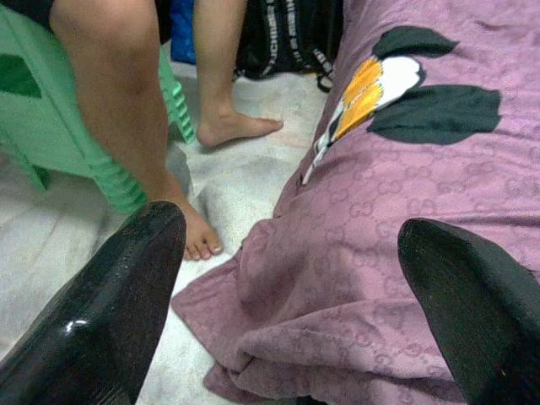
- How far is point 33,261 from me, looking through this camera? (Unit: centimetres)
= 74.4
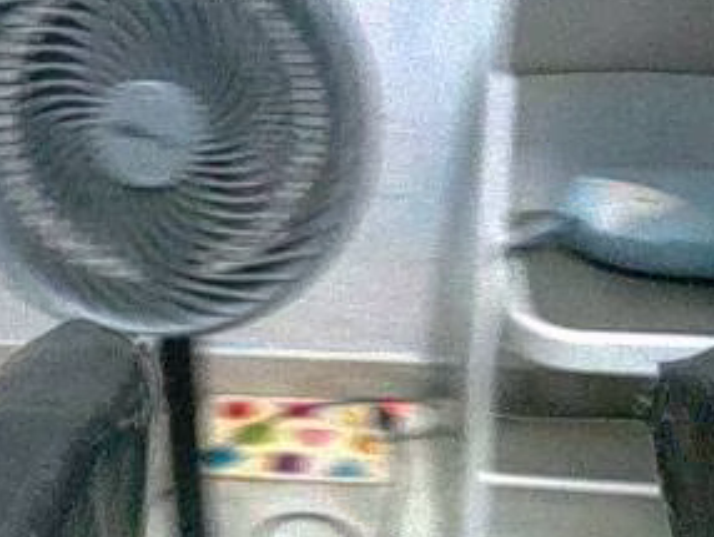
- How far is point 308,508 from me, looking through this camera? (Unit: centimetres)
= 127.8
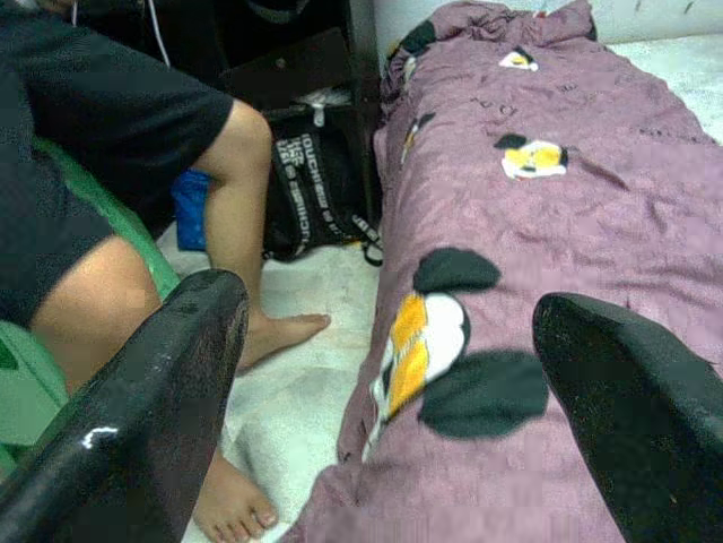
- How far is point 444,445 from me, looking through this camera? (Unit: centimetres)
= 32.8
